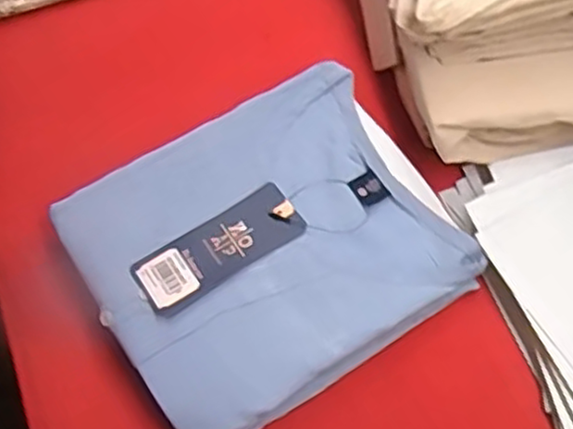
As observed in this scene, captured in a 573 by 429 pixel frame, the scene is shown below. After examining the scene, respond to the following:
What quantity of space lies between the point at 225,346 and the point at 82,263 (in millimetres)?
117

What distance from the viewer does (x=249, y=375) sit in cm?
45.3

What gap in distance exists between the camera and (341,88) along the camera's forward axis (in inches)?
22.33

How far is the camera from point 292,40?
0.633 m

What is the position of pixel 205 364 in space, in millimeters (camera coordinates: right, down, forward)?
(-54, 99, 456)

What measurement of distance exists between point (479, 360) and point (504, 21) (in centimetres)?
23.4

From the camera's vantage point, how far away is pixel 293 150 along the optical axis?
53.7 cm

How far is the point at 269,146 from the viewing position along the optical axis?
539 millimetres

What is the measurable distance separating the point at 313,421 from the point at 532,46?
1.040ft

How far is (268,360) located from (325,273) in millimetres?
73

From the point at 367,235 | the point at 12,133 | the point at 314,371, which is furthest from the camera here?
the point at 12,133

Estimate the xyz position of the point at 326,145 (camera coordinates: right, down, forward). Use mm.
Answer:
(30, -53, 542)

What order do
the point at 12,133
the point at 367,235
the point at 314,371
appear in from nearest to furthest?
the point at 314,371
the point at 367,235
the point at 12,133

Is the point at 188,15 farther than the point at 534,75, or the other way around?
the point at 188,15

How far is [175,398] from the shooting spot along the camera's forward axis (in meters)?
0.450

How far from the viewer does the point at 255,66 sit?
63.5 centimetres

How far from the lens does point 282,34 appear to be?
63.6cm

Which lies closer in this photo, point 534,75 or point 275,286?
point 275,286

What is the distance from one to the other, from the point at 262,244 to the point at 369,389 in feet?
0.408

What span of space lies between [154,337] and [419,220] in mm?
207

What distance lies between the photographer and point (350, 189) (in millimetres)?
523

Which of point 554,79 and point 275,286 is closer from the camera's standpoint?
point 275,286

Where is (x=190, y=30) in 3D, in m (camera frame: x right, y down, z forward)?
(-0.089, -0.169, 0.638)
